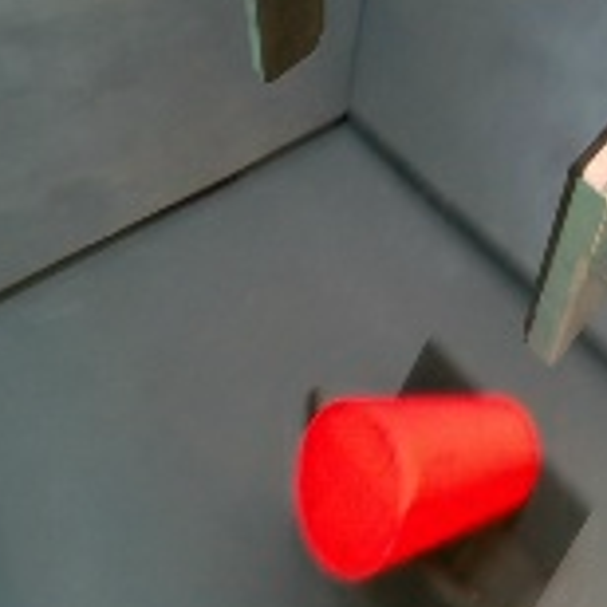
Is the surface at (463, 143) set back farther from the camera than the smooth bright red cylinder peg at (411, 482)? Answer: yep
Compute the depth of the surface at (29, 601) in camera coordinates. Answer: approx. 32.1 centimetres
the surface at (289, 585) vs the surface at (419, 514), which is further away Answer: the surface at (289, 585)
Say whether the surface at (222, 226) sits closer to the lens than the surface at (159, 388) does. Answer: nope
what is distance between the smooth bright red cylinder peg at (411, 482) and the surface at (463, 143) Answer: approx. 33.0 centimetres
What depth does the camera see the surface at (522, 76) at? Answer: approx. 48.3 centimetres
